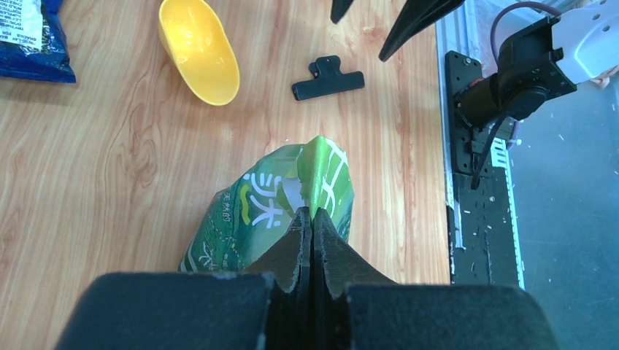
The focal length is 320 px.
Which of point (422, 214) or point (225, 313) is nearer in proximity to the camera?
point (225, 313)

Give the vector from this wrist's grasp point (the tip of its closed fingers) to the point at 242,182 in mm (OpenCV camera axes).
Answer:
(-41, -15, 35)

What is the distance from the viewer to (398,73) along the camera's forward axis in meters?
0.449

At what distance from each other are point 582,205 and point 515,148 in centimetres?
17.2

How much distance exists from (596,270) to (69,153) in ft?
2.400

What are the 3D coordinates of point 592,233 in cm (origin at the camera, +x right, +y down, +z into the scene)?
(47.0, 9.5, 52.9)

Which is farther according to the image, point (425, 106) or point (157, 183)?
point (425, 106)

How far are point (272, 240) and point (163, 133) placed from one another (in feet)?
0.644

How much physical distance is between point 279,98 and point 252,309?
1.152 feet

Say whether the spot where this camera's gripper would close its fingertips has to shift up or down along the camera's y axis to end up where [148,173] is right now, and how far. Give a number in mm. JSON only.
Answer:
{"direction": "up", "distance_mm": 22}

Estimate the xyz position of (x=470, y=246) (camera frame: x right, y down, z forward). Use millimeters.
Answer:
(208, 92, 420)

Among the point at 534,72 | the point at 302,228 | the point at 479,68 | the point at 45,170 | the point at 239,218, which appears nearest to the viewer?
the point at 302,228

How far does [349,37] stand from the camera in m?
0.429

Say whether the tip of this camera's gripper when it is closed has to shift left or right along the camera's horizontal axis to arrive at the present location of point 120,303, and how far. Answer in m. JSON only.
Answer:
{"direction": "left", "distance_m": 0.018}

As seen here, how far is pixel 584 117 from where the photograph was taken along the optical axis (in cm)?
61.0

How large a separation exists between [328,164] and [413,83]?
36.6cm

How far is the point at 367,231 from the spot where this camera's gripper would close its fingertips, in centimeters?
23.0

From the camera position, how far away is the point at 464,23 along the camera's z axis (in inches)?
21.16

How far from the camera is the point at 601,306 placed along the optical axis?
49.2cm

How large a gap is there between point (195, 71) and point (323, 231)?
0.836ft

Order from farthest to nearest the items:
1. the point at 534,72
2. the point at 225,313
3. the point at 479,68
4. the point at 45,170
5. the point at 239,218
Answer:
the point at 479,68 → the point at 534,72 → the point at 45,170 → the point at 239,218 → the point at 225,313

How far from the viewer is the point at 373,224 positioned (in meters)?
0.373

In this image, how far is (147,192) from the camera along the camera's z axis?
28.7cm

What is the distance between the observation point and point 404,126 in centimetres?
42.9

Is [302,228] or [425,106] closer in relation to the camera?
[302,228]

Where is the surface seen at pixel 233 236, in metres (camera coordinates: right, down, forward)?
(-0.048, 0.035, 0.188)

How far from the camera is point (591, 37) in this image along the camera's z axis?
308 mm
